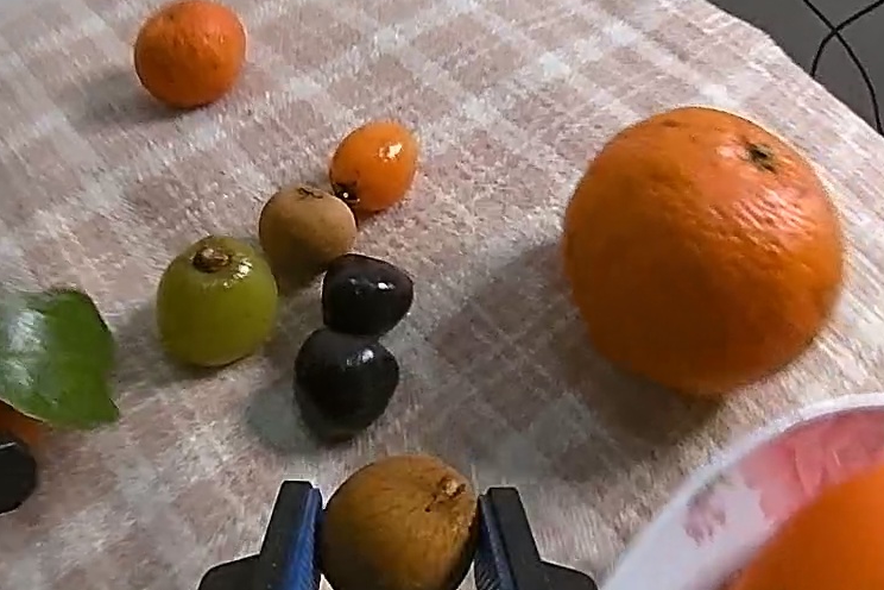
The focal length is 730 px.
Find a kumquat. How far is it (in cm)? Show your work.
Position in the image: (372, 161)
Edge pixels: (351, 132), (403, 199)
Size in the image = sqrt((403 - 351)^2 + (199 - 132)^2) = 85 px
Real size: about 2.5 cm
Depth = focal length * real size / size in the image = 730 * 2.5 / 85 = 21.5 cm
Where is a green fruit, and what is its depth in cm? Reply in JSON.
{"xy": [218, 300], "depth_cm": 17.7}
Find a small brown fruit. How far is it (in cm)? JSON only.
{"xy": [401, 535], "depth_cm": 10.7}
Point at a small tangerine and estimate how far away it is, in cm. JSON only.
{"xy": [188, 49], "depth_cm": 22.7}
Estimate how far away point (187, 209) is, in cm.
22.0
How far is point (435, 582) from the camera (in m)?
0.107
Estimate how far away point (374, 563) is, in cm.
10.6
